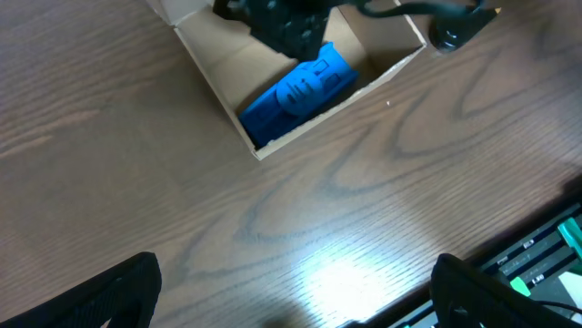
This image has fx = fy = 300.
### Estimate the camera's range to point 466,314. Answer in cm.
~8.0 centimetres.

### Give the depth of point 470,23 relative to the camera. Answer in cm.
~36.1 centimetres.

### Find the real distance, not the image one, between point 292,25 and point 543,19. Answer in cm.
~40.1 centimetres.

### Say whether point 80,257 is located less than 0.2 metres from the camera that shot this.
No.

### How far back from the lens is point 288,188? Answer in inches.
~14.1 inches.

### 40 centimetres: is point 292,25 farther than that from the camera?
No.

